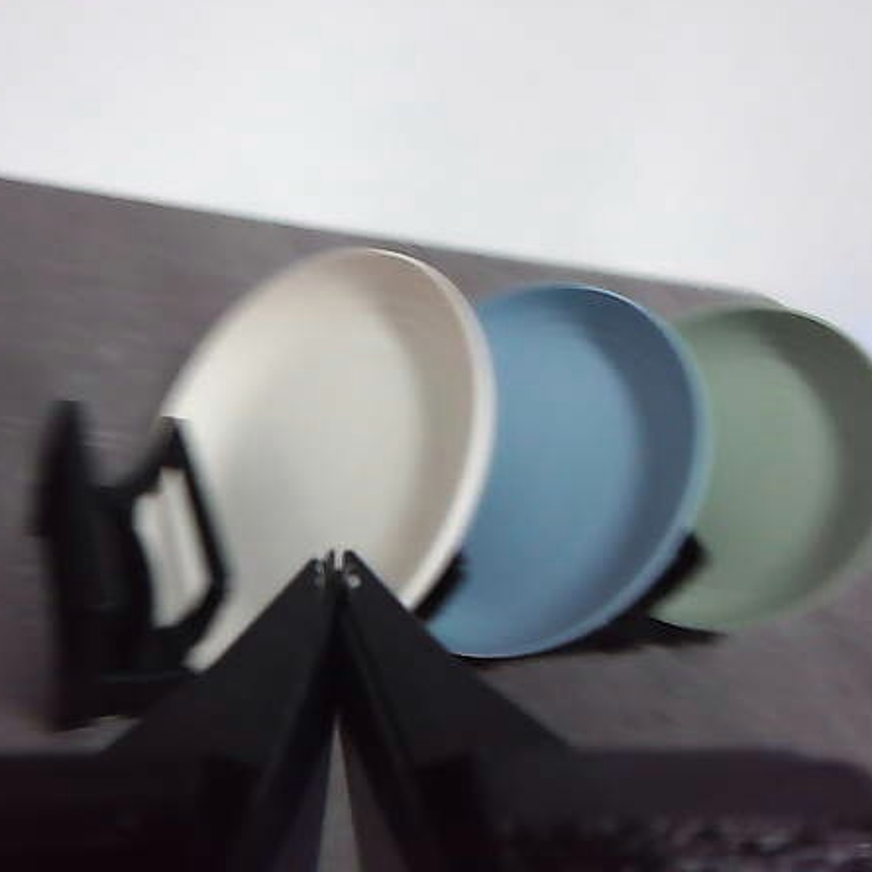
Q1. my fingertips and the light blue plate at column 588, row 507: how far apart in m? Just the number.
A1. 0.33

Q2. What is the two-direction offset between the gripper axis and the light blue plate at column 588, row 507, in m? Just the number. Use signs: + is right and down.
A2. [0.12, 0.13]

